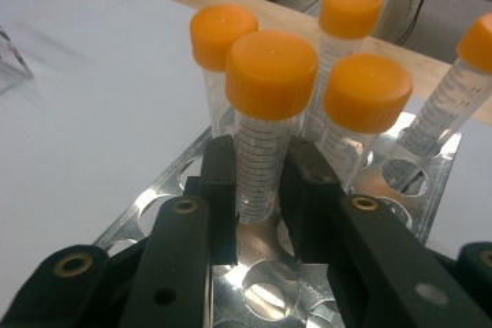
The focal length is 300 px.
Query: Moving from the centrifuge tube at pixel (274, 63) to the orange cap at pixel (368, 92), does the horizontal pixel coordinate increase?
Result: Yes.
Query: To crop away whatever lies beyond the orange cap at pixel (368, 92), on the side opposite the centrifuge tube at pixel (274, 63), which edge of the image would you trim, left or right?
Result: Right.
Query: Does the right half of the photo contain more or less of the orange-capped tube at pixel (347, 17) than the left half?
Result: More.
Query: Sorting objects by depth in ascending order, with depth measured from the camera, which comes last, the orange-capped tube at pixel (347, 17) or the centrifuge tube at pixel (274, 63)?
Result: The orange-capped tube.
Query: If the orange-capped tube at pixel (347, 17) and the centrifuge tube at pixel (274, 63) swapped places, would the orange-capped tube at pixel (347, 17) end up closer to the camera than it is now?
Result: Yes.
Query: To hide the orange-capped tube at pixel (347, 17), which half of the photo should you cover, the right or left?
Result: Right.
